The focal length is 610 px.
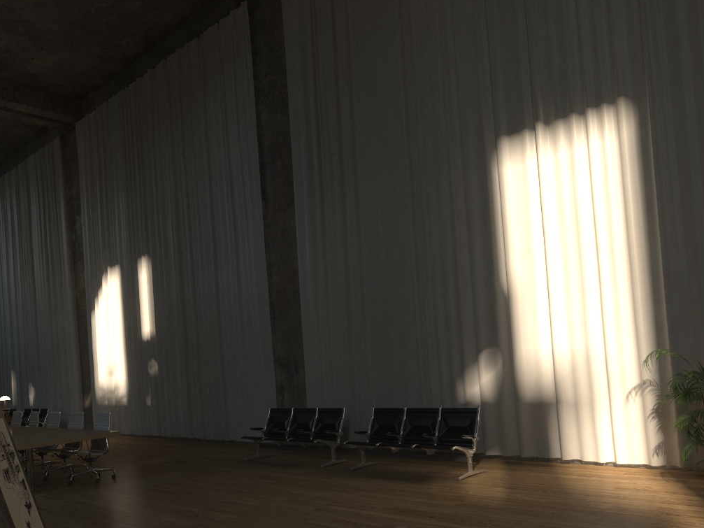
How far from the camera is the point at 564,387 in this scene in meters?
7.73

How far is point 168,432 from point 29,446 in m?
6.30

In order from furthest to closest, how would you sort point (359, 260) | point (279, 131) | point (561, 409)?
point (279, 131) → point (359, 260) → point (561, 409)

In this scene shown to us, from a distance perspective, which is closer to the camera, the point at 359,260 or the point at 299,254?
the point at 359,260

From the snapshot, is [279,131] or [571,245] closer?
[571,245]

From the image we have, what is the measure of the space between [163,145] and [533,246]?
9.62 metres

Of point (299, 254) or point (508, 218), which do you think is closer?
point (508, 218)

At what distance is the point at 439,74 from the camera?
9.51 m

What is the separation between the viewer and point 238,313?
1233cm

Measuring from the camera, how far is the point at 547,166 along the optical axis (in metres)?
8.21

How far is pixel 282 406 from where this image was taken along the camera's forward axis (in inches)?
457

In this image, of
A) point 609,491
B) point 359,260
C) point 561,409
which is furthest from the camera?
point 359,260

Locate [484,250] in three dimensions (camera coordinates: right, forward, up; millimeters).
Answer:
(1865, 8723, 177)

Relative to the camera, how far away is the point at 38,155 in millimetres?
19505

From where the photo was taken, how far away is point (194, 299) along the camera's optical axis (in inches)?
532

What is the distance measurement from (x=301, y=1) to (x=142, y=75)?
584 centimetres

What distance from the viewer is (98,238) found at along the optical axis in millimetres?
16680

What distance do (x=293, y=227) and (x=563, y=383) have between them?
233 inches

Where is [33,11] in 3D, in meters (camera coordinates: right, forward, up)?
(-6.71, 13.82, 5.25)

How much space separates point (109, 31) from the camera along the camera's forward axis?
14775 millimetres

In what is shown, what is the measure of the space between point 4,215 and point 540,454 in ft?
65.9

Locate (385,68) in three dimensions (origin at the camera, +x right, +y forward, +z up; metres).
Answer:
(0.53, 10.19, 3.04)

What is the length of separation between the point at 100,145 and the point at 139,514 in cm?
1251
